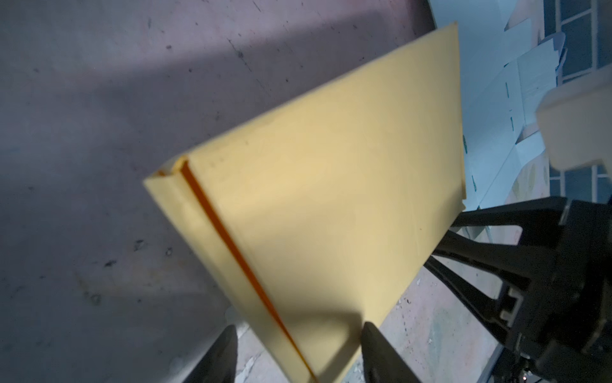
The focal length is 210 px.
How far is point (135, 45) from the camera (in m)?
0.086
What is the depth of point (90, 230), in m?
0.081
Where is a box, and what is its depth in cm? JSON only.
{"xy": [331, 182], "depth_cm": 7.5}
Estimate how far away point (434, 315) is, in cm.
21.4
